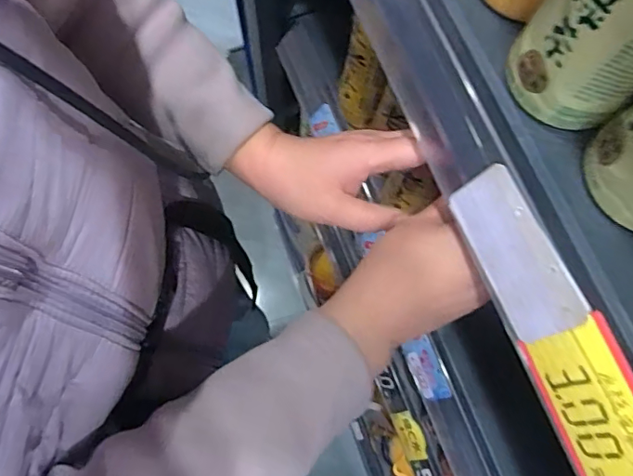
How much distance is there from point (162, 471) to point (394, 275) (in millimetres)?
163

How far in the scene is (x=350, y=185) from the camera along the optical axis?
340 millimetres

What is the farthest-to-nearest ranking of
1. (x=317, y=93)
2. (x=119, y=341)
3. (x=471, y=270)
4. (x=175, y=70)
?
(x=317, y=93), (x=175, y=70), (x=471, y=270), (x=119, y=341)

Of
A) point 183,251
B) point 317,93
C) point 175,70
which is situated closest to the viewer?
point 175,70

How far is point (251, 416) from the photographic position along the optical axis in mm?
270

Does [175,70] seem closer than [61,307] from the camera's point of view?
No

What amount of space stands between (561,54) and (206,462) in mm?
250

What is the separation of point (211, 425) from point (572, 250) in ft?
0.647

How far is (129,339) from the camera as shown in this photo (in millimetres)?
283

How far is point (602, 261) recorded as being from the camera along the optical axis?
250mm

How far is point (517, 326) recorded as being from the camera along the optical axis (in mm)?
268

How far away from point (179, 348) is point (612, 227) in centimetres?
28.8

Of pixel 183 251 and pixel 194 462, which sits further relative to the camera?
pixel 183 251

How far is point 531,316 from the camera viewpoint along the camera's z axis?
0.262 metres

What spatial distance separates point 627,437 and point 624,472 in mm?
17

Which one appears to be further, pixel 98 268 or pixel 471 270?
pixel 471 270

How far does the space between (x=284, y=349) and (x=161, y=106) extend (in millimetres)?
192

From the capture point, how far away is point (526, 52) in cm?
24.7

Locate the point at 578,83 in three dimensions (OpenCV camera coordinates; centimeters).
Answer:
(11.7, -6.9, 23.2)

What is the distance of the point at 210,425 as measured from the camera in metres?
0.267

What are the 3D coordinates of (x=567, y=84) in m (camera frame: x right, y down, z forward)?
(0.113, -0.070, 0.235)

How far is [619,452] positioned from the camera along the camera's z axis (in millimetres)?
240

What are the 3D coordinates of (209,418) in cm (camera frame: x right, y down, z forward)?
(-5.5, 9.2, 26.9)
